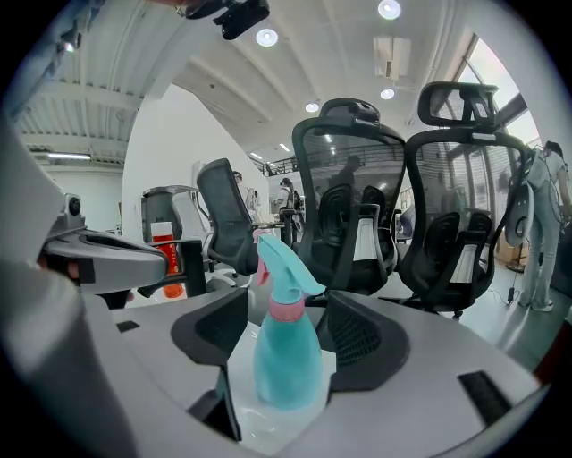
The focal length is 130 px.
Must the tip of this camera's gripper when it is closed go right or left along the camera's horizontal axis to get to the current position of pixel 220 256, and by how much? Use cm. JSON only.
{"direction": "left", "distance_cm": 41.1}

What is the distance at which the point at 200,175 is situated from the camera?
0.726 meters

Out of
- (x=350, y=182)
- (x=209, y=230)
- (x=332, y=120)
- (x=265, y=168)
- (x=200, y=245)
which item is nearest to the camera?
(x=200, y=245)

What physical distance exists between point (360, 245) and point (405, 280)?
323 millimetres

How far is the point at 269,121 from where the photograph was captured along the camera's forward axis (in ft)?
17.355

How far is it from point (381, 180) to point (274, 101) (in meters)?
6.388

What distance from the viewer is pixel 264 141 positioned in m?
5.849

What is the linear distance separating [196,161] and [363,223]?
3.267 meters

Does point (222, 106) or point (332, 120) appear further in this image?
point (222, 106)

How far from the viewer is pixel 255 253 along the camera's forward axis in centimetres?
71.9

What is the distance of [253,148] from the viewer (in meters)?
6.049

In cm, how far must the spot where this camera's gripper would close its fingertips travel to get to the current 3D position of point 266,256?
2.9

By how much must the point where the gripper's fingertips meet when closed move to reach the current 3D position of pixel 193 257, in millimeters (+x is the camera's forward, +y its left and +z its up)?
(100, 159, -3)

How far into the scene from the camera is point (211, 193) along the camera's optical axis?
0.770 m

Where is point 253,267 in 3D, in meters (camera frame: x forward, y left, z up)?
(0.704, 0.186, -0.227)

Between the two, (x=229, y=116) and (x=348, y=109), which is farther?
(x=229, y=116)

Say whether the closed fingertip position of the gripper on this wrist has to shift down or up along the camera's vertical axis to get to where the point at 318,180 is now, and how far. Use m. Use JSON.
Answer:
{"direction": "up", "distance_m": 0.224}

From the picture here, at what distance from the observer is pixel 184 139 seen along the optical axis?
2.099m

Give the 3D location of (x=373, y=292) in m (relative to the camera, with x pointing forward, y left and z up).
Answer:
(0.500, -0.376, -0.298)

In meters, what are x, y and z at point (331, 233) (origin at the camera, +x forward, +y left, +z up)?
(0.554, -0.183, -0.033)

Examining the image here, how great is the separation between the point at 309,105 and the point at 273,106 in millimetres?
1756

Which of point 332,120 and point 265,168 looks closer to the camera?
point 332,120

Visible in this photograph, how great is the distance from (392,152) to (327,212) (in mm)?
383

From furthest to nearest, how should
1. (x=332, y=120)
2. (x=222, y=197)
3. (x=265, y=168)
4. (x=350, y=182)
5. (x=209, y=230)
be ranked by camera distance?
(x=265, y=168) → (x=209, y=230) → (x=222, y=197) → (x=350, y=182) → (x=332, y=120)

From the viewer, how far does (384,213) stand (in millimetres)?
532

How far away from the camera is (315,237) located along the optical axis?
546 mm

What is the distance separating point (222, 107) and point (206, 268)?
6.407 m
